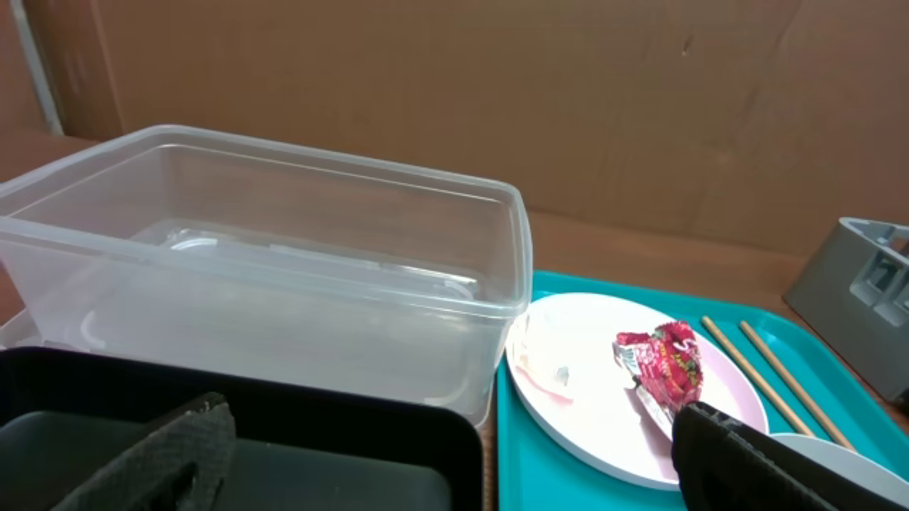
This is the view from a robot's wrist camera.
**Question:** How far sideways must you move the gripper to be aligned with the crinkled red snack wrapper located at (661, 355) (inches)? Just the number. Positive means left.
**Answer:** -6.0

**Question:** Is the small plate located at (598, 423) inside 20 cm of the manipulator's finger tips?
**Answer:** no

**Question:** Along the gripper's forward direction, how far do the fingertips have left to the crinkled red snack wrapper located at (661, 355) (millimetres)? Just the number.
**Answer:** 204

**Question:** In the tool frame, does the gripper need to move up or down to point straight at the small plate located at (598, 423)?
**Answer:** down

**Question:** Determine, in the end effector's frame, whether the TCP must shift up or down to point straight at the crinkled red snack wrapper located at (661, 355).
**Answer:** down

